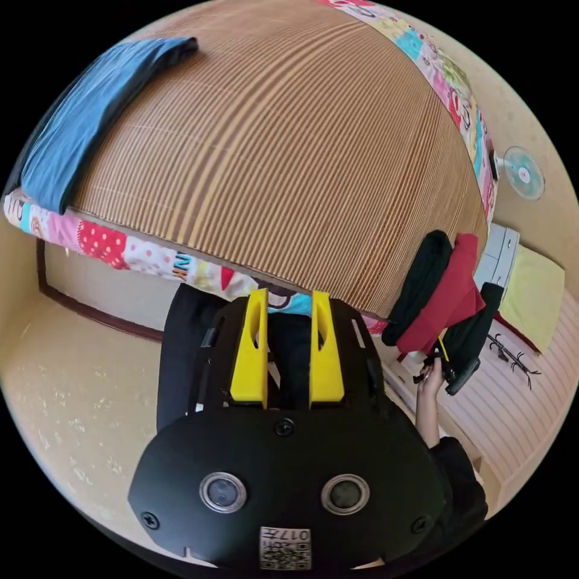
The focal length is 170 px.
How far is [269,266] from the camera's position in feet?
0.602

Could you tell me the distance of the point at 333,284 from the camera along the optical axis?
0.805 ft

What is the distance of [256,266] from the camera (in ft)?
0.588
